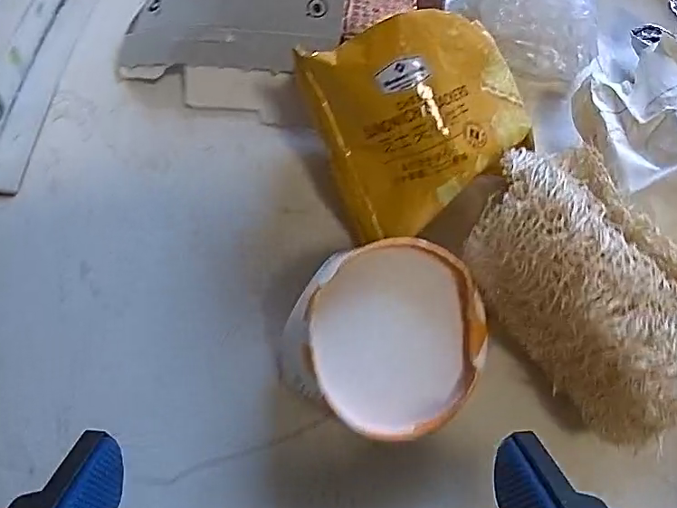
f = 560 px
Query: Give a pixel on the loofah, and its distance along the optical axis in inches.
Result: (595, 305), 5.0 in
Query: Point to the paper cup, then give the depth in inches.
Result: (387, 341), 5.5 in
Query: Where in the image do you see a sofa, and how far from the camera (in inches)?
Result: I'd need a view that shows the sofa, and this one doesn't.
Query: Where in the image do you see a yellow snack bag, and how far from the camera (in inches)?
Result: (414, 124), 5.6 in
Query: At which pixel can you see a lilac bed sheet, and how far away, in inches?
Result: This image doesn't seem to have a lilac bed sheet in it.
